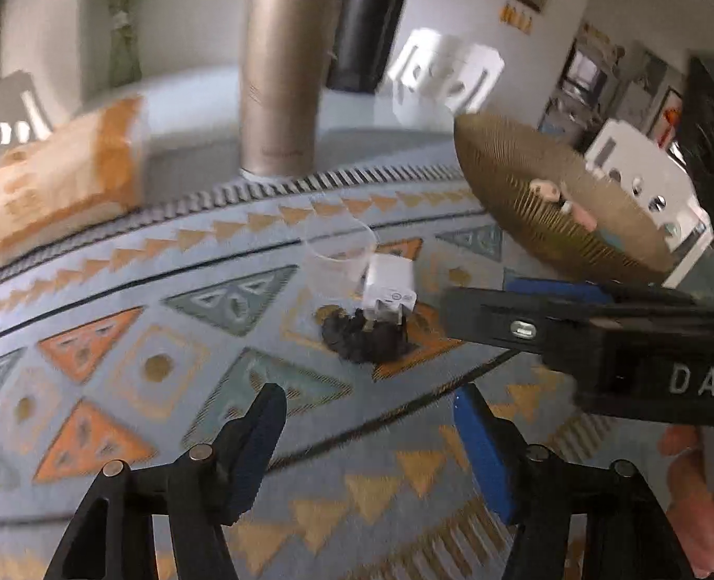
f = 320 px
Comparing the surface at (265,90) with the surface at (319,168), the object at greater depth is the surface at (319,168).
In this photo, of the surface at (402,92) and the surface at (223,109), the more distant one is the surface at (402,92).
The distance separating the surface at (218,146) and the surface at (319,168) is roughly 11.8 centimetres.
